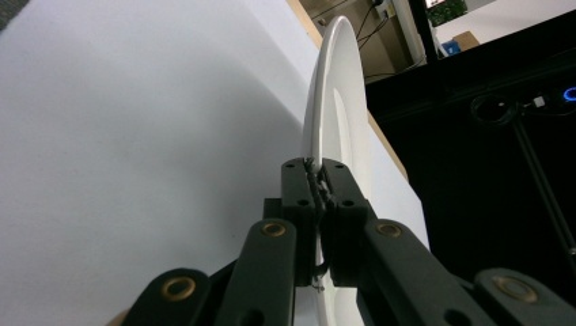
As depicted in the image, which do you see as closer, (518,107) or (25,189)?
(25,189)

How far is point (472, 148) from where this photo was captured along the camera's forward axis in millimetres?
1076

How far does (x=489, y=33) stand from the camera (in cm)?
186.8

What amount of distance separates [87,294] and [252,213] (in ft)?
0.36

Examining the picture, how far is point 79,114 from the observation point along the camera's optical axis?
125mm

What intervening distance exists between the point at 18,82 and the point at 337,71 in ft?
0.64

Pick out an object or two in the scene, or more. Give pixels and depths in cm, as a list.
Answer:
- plate (333, 110): 24.3 cm

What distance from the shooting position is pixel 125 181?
0.14m

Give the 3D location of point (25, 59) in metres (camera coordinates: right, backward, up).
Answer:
(-0.101, -0.112, 0.040)

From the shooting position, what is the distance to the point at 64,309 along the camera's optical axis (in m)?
0.11

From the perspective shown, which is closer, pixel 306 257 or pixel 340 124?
pixel 306 257

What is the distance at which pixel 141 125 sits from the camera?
15.0 cm

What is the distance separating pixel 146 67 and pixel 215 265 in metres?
0.12

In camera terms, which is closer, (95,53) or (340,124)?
(95,53)

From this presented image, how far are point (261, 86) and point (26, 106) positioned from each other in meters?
0.18

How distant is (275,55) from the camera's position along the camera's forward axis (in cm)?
30.5

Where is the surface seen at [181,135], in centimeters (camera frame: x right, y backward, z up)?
(-6.2, -17.1, 1.6)

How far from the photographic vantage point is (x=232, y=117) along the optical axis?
218 millimetres
